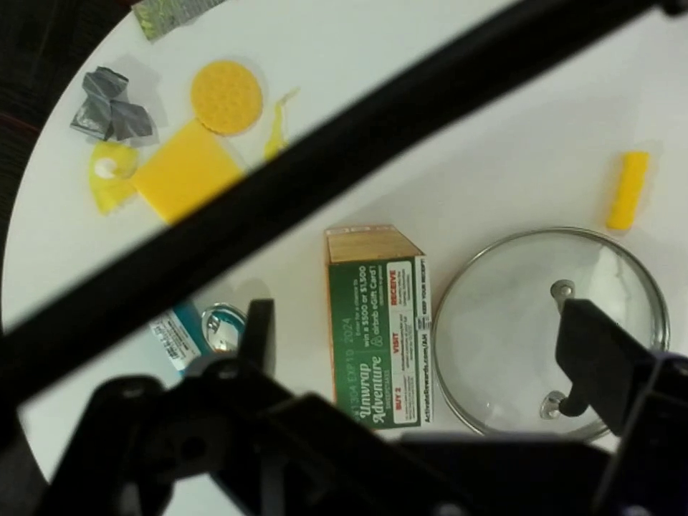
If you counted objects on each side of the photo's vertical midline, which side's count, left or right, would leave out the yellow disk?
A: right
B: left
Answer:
A
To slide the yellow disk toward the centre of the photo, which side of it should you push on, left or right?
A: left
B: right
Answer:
A
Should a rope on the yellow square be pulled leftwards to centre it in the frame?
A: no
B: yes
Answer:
A
